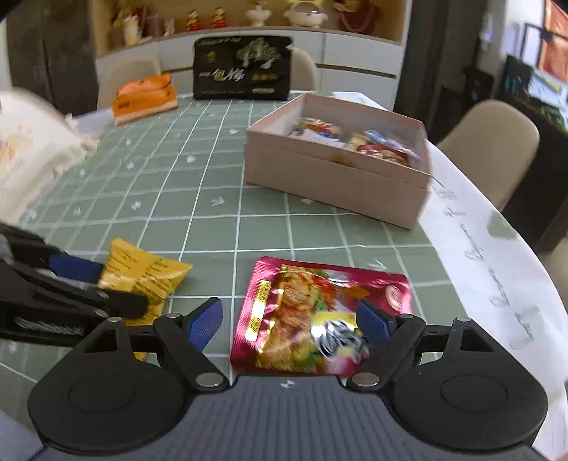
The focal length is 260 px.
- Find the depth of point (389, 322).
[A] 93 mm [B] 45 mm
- [A] 93 mm
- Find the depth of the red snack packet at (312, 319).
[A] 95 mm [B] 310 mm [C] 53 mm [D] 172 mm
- [D] 172 mm
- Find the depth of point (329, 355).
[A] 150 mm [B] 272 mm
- [A] 150 mm
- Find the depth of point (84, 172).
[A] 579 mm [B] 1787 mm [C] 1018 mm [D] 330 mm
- [D] 330 mm
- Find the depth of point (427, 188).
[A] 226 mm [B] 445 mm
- [A] 226 mm
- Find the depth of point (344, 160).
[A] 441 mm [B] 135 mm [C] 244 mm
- [C] 244 mm
